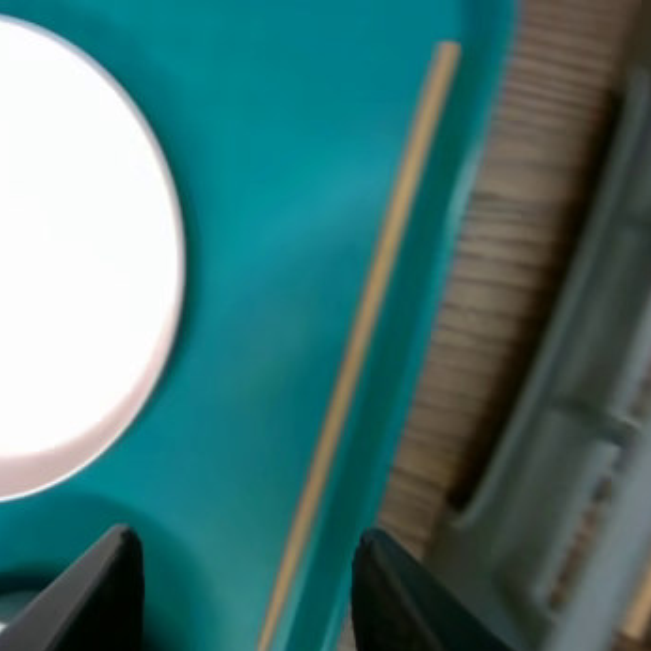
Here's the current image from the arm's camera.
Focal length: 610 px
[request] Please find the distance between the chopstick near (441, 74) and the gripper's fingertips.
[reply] 19 cm
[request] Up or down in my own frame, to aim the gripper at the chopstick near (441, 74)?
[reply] up
